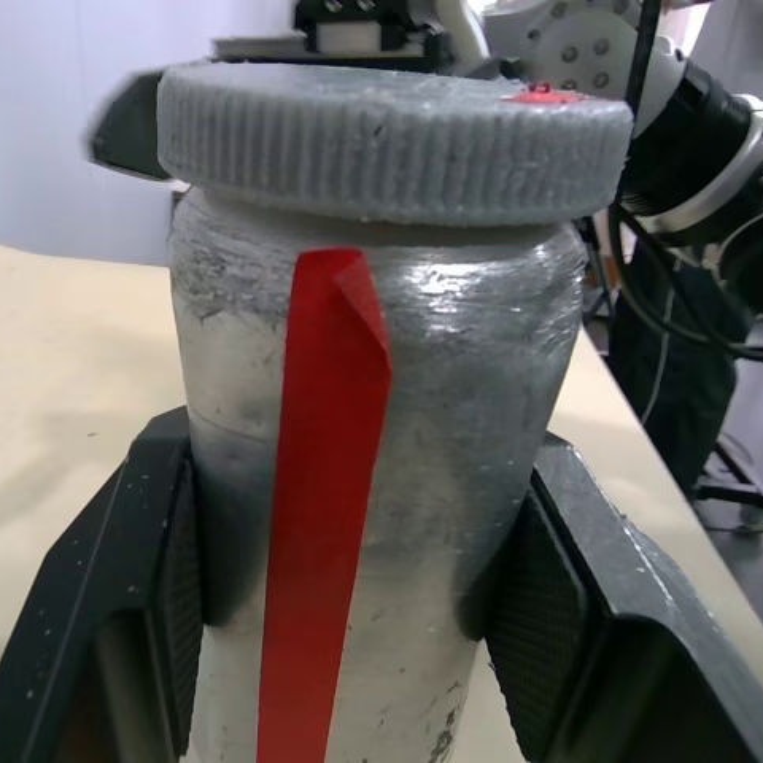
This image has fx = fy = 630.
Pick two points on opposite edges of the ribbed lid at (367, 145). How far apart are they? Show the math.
Actual span: about 4.6 cm
Edges: (158, 131), (623, 163)
Span in the image = sqrt((623 - 158)^2 + (163 - 131)^2) = 466 px
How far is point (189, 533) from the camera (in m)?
0.072
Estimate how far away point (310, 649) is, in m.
0.071
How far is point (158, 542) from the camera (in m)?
0.062
